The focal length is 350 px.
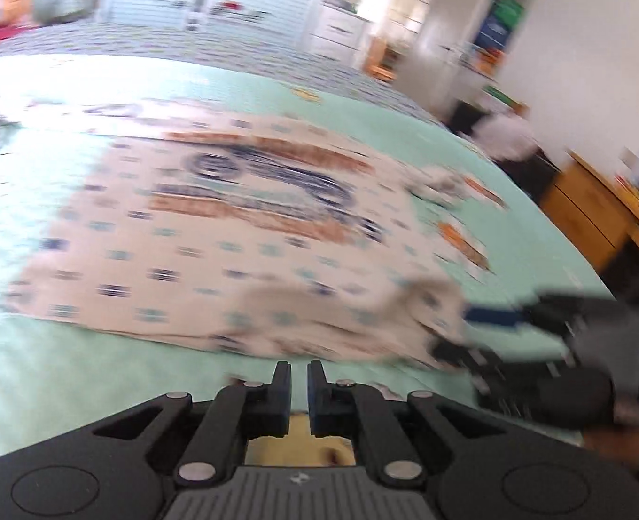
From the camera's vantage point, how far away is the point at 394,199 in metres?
0.419

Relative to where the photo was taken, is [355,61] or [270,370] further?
[355,61]

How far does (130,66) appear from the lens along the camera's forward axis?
21.53 inches

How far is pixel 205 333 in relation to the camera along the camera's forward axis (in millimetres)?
184

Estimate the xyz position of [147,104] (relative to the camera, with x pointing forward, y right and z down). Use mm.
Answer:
(411, -235, -221)

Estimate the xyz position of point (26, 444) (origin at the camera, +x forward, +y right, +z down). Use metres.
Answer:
(0.096, -0.129, 0.079)

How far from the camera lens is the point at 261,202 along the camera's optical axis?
306 mm

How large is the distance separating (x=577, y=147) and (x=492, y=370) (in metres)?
2.126

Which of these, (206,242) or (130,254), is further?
(206,242)

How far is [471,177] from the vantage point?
0.698m

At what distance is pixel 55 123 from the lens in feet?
1.003

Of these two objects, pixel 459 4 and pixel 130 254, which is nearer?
pixel 130 254

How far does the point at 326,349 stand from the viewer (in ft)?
0.680

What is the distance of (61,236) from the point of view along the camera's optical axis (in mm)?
194

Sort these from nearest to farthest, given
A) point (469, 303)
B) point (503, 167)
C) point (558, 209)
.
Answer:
point (469, 303) < point (558, 209) < point (503, 167)

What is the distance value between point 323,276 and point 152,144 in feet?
0.765

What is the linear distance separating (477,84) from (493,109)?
478mm

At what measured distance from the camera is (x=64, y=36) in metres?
0.711

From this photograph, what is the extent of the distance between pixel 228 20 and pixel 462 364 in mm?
2394

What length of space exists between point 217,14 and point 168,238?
7.458 ft

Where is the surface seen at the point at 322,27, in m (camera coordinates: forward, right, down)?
(2.013, 0.041, -1.599)

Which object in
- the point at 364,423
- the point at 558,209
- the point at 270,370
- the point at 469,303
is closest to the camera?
the point at 364,423

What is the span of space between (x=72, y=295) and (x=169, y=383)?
8.2 cm
